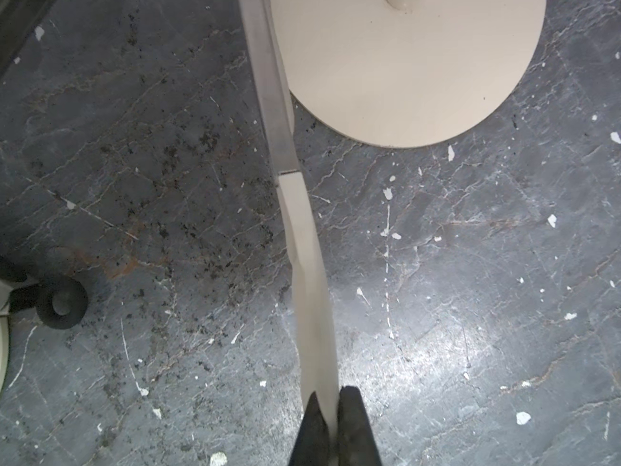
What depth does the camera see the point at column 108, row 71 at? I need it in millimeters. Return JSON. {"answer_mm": 159}
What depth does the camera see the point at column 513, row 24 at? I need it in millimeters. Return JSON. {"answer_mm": 145}
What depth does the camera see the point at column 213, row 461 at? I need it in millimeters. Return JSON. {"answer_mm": 167}
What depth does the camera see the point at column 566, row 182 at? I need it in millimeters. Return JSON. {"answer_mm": 150}
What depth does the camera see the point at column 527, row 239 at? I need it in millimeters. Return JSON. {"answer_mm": 153}
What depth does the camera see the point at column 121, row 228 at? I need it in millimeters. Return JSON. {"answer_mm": 163}
